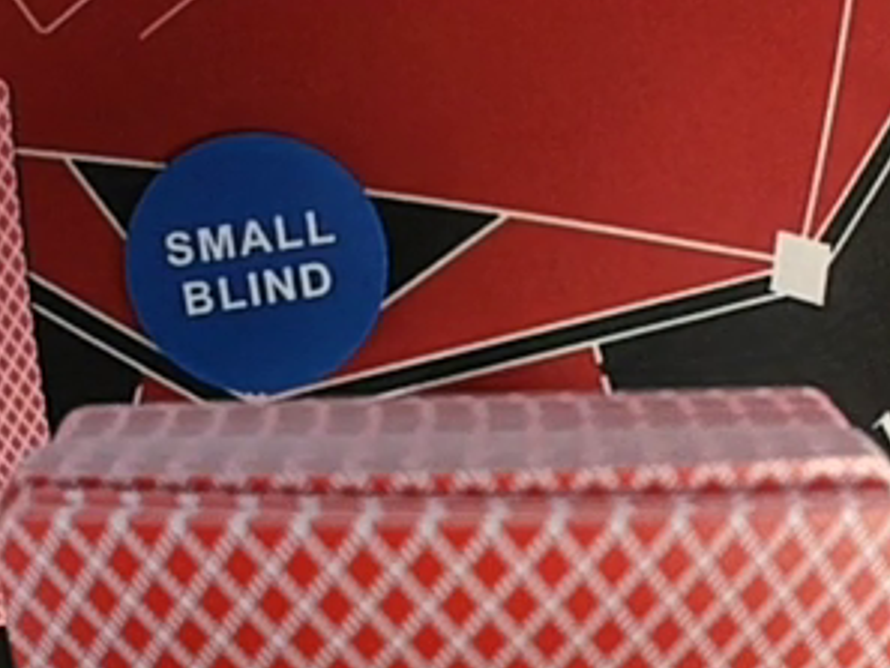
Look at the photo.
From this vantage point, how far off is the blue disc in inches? roughly 7.1 inches
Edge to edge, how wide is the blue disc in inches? roughly 1.9 inches
